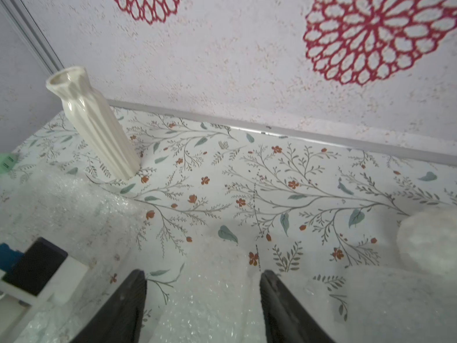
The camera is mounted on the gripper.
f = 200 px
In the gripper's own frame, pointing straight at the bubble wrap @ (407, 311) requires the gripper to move down.
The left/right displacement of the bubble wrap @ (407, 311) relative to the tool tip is 17.9 cm to the right.
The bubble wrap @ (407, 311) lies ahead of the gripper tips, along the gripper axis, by 4.1 cm.
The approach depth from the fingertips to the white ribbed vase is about 21.5 cm.
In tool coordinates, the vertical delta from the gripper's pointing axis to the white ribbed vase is 3.5 cm up.
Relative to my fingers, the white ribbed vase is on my left.
